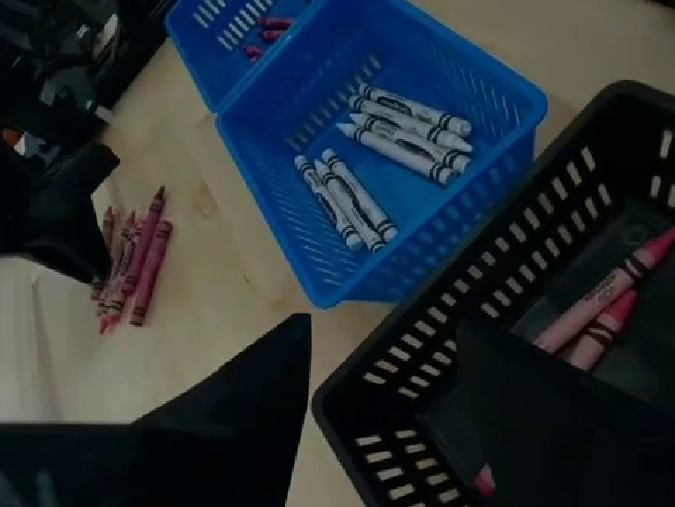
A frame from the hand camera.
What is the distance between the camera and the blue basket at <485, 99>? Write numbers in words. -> Nineteen centimetres
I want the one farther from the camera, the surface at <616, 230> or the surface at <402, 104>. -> The surface at <402, 104>
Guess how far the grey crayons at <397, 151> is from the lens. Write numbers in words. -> Twenty-four centimetres
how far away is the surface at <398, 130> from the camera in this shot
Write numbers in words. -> Twenty-five centimetres
